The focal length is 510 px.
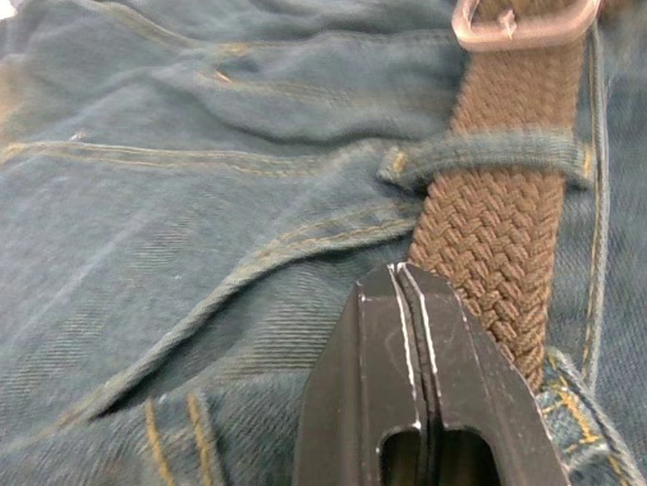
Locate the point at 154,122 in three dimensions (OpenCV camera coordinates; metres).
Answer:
(-0.071, -0.051, 0.218)

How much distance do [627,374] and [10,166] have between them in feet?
0.798

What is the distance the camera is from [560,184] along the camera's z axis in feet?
0.362

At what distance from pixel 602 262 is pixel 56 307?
15.1cm

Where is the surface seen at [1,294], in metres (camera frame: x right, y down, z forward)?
(-0.104, 0.017, 0.169)

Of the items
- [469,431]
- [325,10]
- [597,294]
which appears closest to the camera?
[469,431]

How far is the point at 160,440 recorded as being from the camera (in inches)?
3.62

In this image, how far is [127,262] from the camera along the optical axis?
0.159 meters

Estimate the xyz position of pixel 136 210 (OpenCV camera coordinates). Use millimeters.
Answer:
(-65, -11, 180)

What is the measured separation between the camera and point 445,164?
115 mm

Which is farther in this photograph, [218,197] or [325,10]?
[325,10]

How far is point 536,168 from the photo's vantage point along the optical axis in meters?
0.109

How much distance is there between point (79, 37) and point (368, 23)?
166 millimetres

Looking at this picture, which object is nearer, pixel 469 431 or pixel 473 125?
pixel 469 431

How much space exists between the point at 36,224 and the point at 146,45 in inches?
4.77

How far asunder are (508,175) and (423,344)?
0.057 m

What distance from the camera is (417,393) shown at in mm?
62

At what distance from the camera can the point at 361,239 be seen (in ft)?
0.416

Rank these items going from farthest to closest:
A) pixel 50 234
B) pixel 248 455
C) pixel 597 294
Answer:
1. pixel 50 234
2. pixel 597 294
3. pixel 248 455

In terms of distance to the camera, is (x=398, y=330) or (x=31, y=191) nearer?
(x=398, y=330)

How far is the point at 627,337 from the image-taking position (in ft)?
0.331

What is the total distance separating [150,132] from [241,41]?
0.066 meters

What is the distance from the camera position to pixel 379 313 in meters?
0.072
